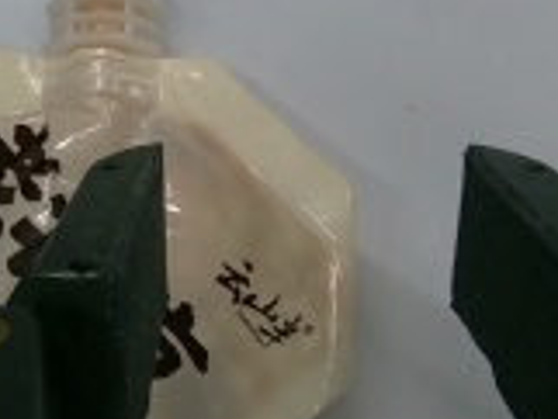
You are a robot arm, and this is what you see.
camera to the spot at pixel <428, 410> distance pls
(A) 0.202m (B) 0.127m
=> (B) 0.127m
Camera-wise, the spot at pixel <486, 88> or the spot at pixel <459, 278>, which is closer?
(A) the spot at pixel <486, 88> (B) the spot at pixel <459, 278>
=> (B) the spot at pixel <459, 278>
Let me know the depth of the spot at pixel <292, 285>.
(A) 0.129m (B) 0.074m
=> (A) 0.129m
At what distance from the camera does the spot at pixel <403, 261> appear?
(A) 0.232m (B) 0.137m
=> (B) 0.137m
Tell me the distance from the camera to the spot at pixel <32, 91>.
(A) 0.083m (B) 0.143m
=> (B) 0.143m
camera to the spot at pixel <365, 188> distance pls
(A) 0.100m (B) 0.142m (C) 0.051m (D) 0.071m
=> (B) 0.142m
